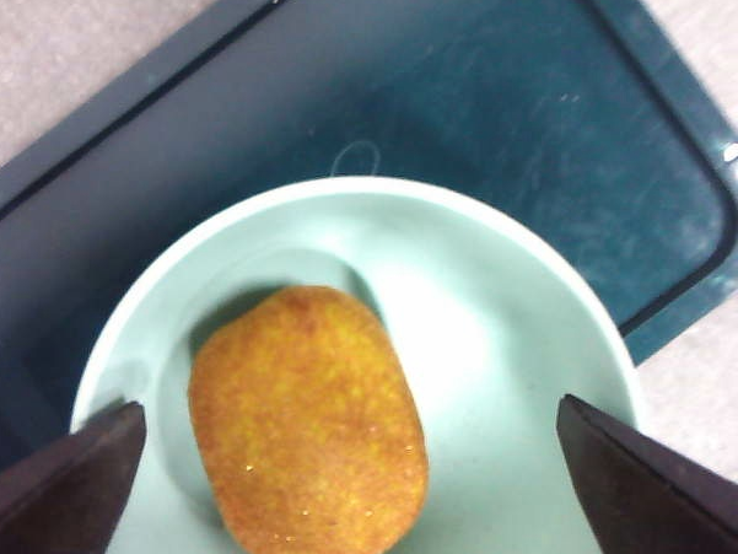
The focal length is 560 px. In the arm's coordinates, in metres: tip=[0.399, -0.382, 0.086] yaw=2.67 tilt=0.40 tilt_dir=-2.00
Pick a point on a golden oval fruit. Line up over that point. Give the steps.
Golden oval fruit: at (310, 430)
Spot straight below the gripper: (359, 406)
Gap right in the picture ≈ -0.012 m
Gap up in the picture ≈ -0.005 m
Picture right, in the arm's axes = (cos(yaw), sin(yaw)) = (cos(2.67), sin(2.67)) = (-0.891, 0.454)
Picture up, in the arm's axes = (-sin(yaw), cos(yaw)) = (-0.454, -0.891)
Move = gap right × picture right + gap up × picture up = -0.012 × (-0.891, 0.454) + (-0.005) × (-0.454, -0.891) = (0.013, -0.001) m
Goal = tip + move = (0.399, -0.382) + (0.013, -0.001) = (0.412, -0.383) m
Distance to move = √(0.013² + (-0.001)²) = 0.013 m
Lined up before the move (within 0.02 m)? 0.013 < 0.02, so yes
